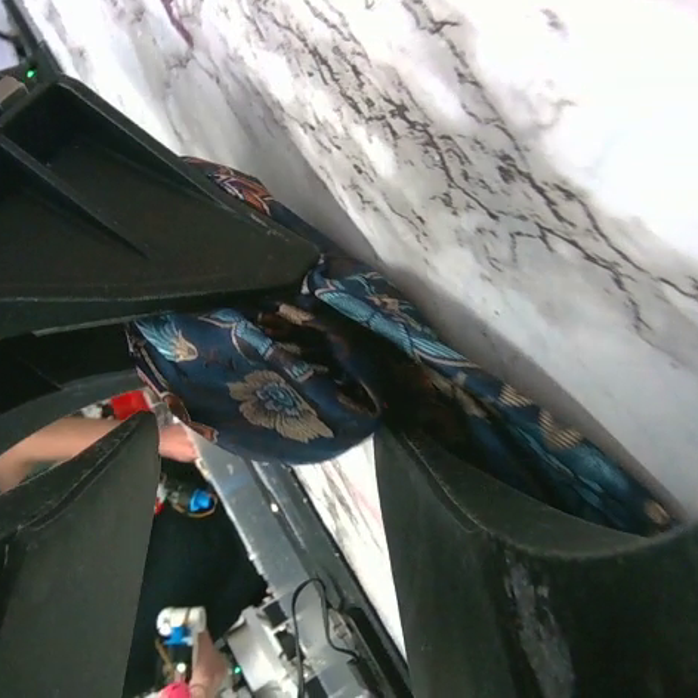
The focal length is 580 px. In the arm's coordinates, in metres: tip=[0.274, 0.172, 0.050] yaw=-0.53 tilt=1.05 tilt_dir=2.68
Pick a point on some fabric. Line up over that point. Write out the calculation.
Fabric: pixel (290, 380)
Going straight down, the gripper lands at: (388, 360)
Offset right in the image ≈ 0.006 m, after correcting for the viewing angle (in raw pixels, the point is left of the landing spot)
Offset up in the image ≈ 0.024 m, after correcting for the viewing angle (in raw pixels, the point is below the landing spot)
Image right, in the arm's axes = (cos(yaw), sin(yaw)) = (cos(-0.53), sin(-0.53)) = (0.863, -0.506)
Image up, in the arm's axes = (-sin(yaw), cos(yaw)) = (0.506, 0.863)
Move = offset right * image right + offset up * image up = 0.006 * (0.863, -0.506) + 0.024 * (0.506, 0.863) = (0.017, 0.018) m
Goal = tip + move = (0.274, 0.172) + (0.017, 0.018) = (0.291, 0.190) m
Length of the move = sqrt(0.017^2 + 0.018^2) = 0.025 m
Lined up before moving (within 0.02 m)? 0.025 >= 0.02, so no
